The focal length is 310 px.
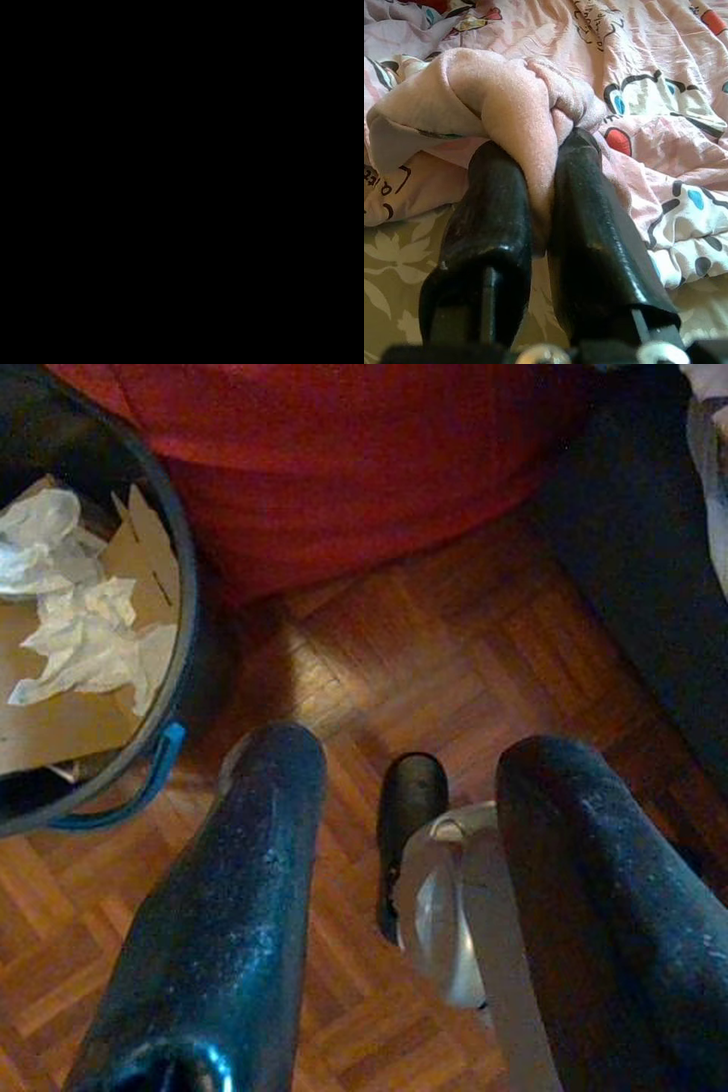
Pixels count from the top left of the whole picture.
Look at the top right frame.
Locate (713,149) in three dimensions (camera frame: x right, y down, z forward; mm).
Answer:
(214, -42, 404)

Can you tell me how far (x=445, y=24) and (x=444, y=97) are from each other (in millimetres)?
529

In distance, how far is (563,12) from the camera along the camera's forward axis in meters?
0.537

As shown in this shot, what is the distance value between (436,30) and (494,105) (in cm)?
52.3

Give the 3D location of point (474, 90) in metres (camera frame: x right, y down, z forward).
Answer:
(-0.018, -0.023, 0.074)

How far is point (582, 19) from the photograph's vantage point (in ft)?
1.770

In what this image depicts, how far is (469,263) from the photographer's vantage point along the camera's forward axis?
0.067 meters

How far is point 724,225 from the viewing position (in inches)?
13.69

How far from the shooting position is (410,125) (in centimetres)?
8.9

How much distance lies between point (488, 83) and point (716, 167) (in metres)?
0.403

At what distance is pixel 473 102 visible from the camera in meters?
0.074

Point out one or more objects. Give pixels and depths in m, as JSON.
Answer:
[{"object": "pink blanket", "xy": [501, 91], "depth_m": 0.070}]

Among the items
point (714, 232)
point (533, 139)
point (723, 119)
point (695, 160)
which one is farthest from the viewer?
point (723, 119)

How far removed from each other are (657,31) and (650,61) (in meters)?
0.105

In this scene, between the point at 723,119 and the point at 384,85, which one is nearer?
the point at 384,85

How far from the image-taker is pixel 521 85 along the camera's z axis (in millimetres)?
71

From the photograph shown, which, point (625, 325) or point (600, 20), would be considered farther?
point (600, 20)

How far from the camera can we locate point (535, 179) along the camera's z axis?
0.205 ft
